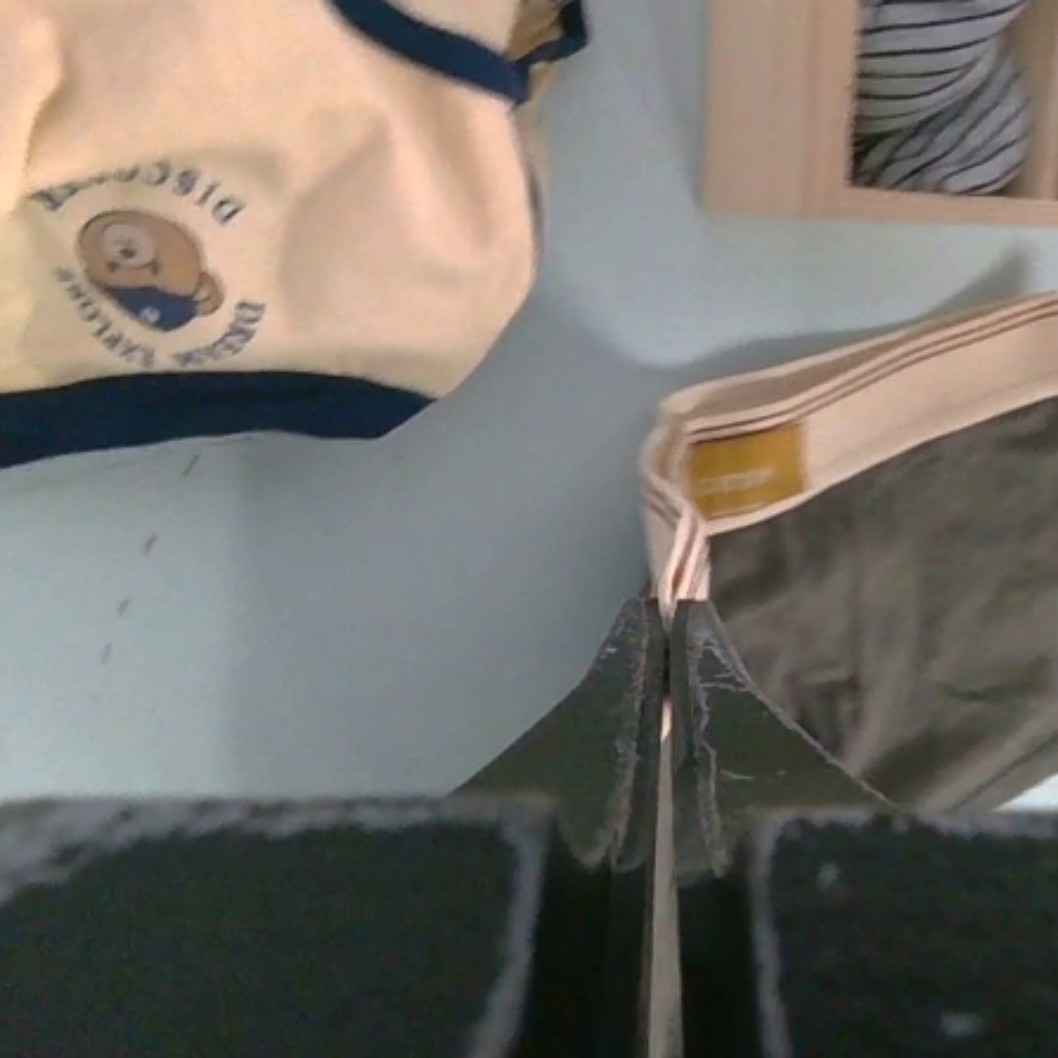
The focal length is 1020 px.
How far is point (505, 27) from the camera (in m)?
0.20
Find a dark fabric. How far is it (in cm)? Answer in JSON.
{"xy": [900, 597], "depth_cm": 34.7}
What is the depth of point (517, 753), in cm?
9.0
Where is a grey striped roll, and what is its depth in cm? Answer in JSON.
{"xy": [947, 41], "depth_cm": 23.9}
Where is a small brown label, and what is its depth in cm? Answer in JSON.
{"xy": [749, 472], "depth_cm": 29.8}
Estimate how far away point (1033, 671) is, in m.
0.39
